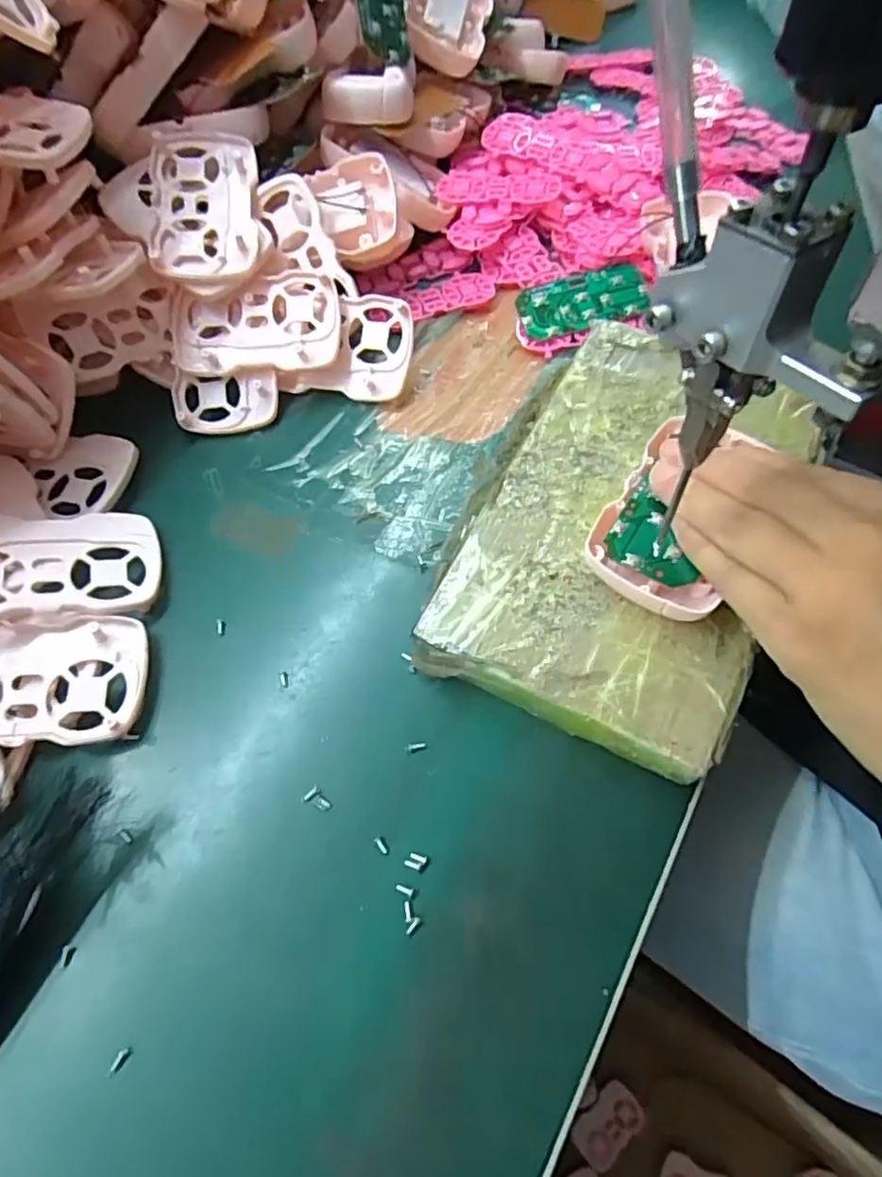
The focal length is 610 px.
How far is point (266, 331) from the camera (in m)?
0.33
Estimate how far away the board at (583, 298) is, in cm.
34.9
